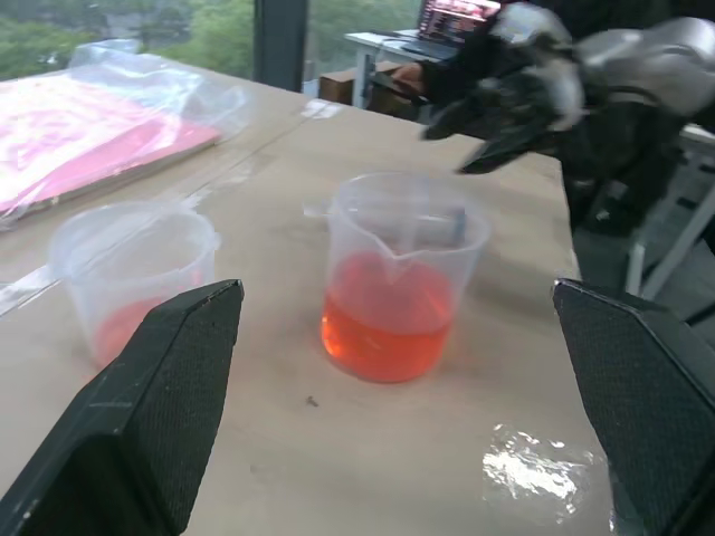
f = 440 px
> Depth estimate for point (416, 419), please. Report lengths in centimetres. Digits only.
25.0
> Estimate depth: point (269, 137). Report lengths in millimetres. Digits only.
551
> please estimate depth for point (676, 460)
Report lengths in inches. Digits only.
2.4
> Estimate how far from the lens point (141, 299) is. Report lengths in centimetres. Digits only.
21.5
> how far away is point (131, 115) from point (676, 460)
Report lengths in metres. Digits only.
0.549
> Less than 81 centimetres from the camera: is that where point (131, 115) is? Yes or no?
Yes
